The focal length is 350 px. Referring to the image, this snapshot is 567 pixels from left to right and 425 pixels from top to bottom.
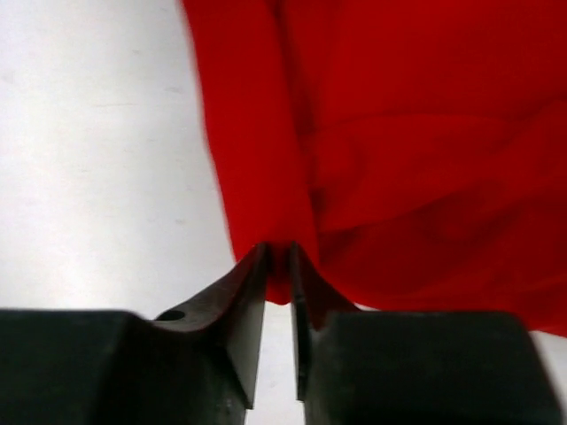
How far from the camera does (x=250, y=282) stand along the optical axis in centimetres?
10.1

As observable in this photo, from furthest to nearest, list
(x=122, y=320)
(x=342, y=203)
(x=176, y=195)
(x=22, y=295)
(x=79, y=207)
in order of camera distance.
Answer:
(x=22, y=295) → (x=79, y=207) → (x=176, y=195) → (x=342, y=203) → (x=122, y=320)

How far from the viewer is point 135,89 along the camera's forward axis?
20.0 cm

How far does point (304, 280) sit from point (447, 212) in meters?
0.08

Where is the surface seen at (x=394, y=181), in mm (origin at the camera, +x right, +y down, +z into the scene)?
(44, -13, 147)

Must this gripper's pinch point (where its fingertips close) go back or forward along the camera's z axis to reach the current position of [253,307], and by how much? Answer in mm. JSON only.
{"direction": "back", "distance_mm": 48}

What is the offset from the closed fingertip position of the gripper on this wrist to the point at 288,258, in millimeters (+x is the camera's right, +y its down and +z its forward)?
(4, 2, 2)

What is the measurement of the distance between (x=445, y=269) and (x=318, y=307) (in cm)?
9.4

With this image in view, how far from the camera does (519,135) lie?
129 millimetres

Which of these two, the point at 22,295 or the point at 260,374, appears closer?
the point at 260,374

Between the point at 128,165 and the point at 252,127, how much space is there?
10.5 cm

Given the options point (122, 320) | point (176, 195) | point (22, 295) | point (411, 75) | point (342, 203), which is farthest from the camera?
point (22, 295)

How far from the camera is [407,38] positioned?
0.440ft

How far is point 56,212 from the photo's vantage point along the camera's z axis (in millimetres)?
260

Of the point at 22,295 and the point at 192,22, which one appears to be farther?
the point at 22,295

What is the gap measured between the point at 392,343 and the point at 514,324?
0.042 ft

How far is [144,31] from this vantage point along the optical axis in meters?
0.19

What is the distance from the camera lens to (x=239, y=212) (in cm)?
16.6

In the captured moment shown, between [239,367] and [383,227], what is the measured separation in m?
0.10

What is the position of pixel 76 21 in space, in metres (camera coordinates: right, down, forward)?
(-0.126, -0.111, 0.203)

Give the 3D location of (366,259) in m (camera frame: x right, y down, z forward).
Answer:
(0.035, 0.023, 0.164)

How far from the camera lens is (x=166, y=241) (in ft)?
0.73

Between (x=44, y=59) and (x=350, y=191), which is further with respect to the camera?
(x=44, y=59)

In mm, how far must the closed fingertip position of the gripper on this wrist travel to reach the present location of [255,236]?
16

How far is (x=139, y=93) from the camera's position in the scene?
0.20 metres

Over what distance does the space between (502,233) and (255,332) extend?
108 millimetres

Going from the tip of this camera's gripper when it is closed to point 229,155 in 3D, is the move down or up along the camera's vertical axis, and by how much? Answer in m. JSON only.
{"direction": "up", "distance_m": 0.045}
